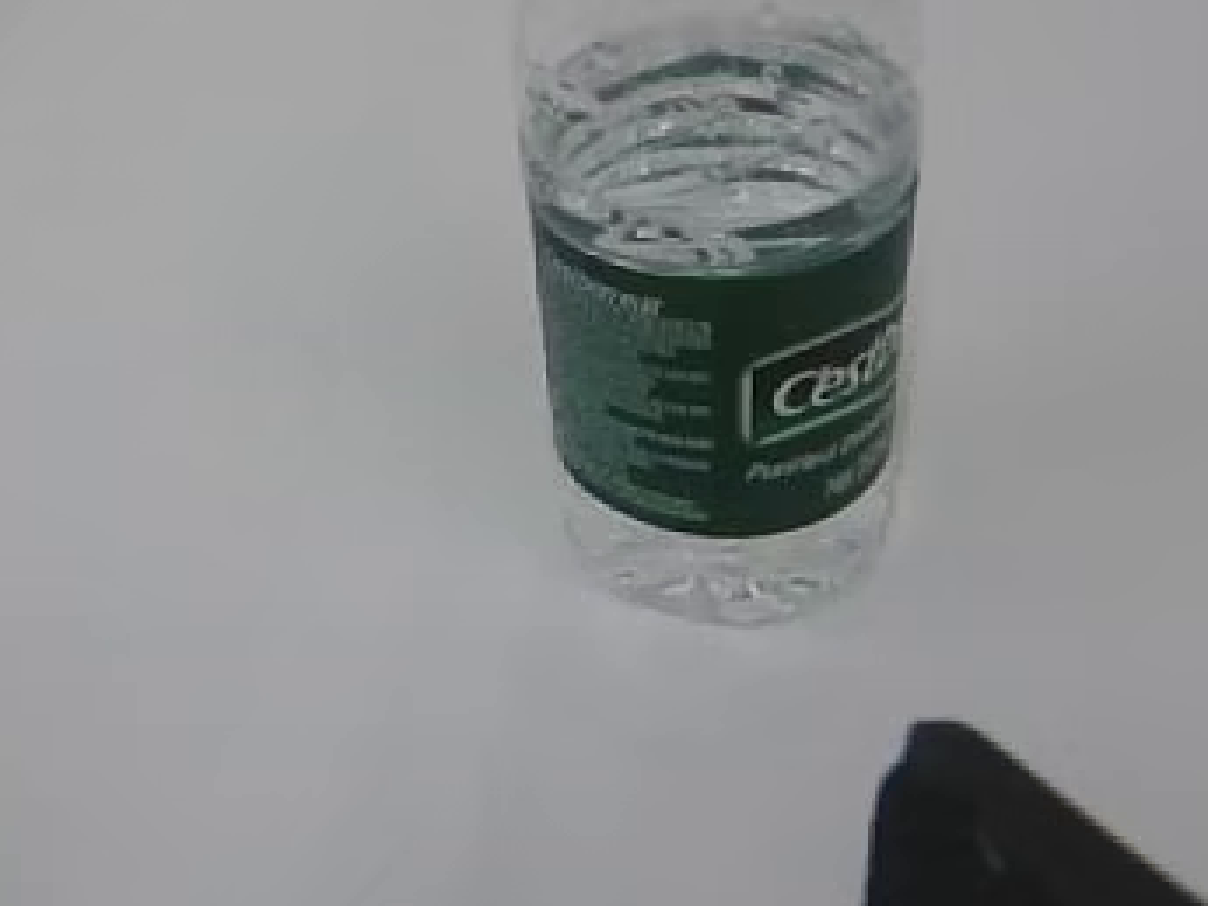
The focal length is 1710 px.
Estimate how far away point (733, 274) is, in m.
0.249
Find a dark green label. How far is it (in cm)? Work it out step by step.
Pixel: (719, 400)
Edge pixels: (549, 383), (899, 367)
Size in the image = sqrt((899 - 549)**2 + (383 - 367)**2) = 350 px
Physical size ~ 5.6 cm
Depth = focal length * physical size / size in the image = 1710 * 5.6 / 350 = 27.4 cm
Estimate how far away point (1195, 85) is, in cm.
40.5
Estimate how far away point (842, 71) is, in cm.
24.3
